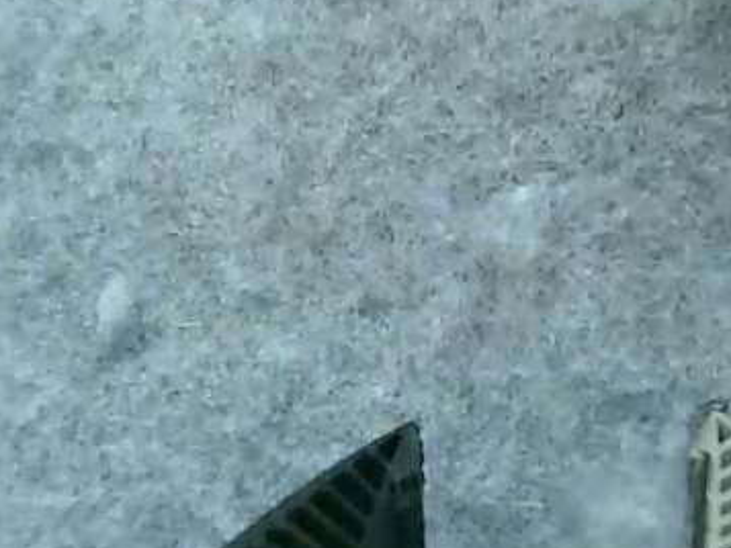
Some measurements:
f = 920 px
Query: What's the straight distance from the spot at pixel x=9, y=1 over to the spot at pixel x=514, y=43? Use cm. Return JSON.
Result: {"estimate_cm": 8}
Query: Find the depth of the spot at pixel x=426, y=499. Use cm. Return JSON.
Result: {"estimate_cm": 14}
Query: The spot at pixel x=703, y=397 is how far from the camera? Use cm. Return JSON.
Result: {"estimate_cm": 13}
Query: Assess if the spot at pixel x=508, y=268 is at a larger distance from the camera than the spot at pixel x=9, y=1. Return JSON.
Result: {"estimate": false}
Query: Camera distance of the spot at pixel x=529, y=381? Use cm. Return JSON.
Result: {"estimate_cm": 13}
Query: Are the camera and the spot at pixel x=46, y=440 separated by more than 7 cm? Return JSON.
Result: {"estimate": true}
Query: How far is the spot at pixel x=703, y=397 away from the spot at pixel x=46, y=440? Use cm. Return JSON.
Result: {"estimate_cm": 10}
